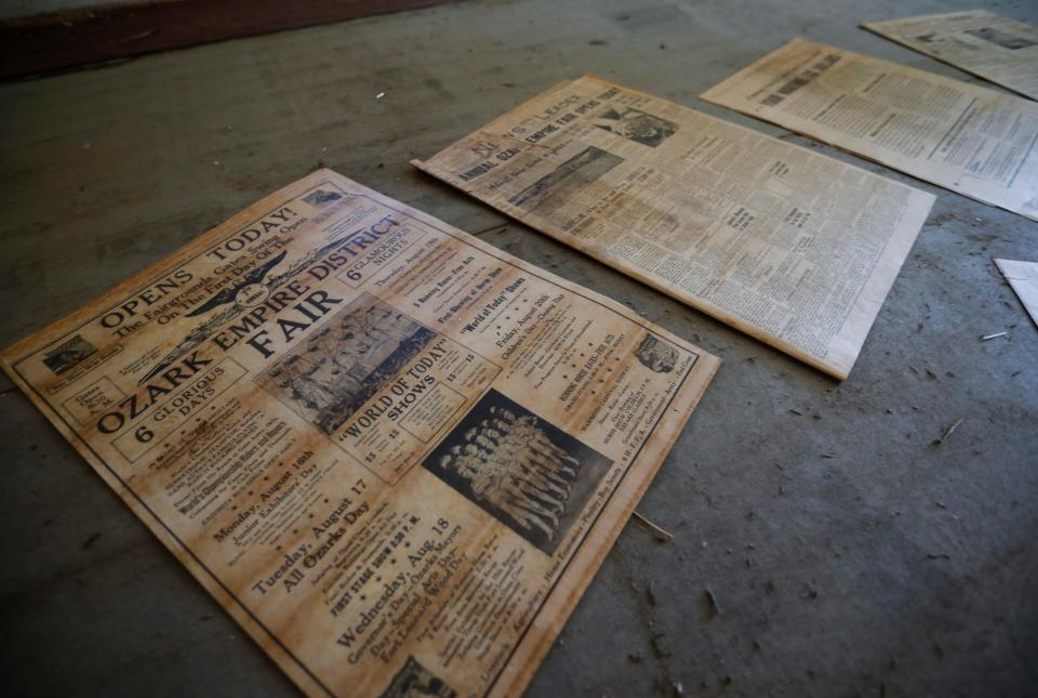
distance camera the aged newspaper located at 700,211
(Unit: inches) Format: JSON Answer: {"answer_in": 25.9}
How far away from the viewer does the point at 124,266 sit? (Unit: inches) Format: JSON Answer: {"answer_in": 23.4}
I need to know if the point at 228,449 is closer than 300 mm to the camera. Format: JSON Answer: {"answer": false}
